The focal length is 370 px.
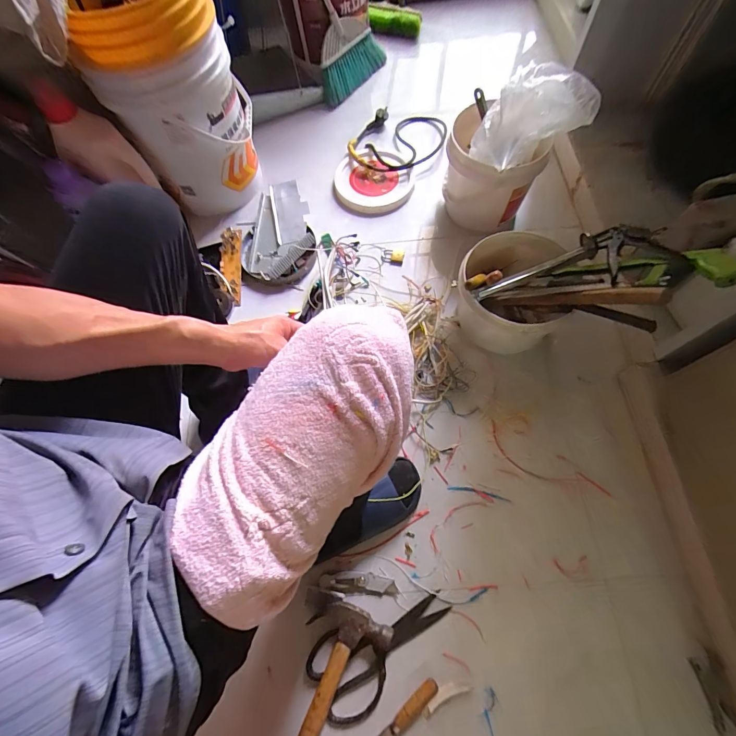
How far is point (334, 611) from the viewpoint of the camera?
633 mm

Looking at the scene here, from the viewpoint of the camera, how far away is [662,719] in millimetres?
574

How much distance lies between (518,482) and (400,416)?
0.485 meters

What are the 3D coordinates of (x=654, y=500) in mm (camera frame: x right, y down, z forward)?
(541, 249, 702)

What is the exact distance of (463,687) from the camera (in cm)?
61.0

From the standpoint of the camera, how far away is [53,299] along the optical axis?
1.187 feet

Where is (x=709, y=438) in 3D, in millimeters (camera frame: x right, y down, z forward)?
(543, 111, 592)

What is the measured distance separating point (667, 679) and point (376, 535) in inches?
20.01

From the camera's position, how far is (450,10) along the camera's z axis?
131.4cm

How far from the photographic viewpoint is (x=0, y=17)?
544mm

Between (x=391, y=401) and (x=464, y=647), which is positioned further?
(x=464, y=647)

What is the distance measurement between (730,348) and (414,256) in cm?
69.3

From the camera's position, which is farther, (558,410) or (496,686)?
(558,410)

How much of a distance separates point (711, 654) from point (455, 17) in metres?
1.873

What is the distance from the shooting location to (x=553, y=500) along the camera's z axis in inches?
28.21

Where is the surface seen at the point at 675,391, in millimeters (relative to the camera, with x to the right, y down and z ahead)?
(533, 41, 645)

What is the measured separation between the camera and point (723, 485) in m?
0.568

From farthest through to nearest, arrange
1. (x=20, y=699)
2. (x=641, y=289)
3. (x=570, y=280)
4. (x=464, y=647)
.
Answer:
(x=570, y=280) → (x=464, y=647) → (x=641, y=289) → (x=20, y=699)

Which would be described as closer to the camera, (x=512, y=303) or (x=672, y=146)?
(x=512, y=303)

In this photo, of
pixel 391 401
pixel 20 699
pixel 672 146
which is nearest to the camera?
pixel 20 699

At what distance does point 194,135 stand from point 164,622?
902mm

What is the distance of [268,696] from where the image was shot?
0.644m

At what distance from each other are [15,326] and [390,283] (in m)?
0.739
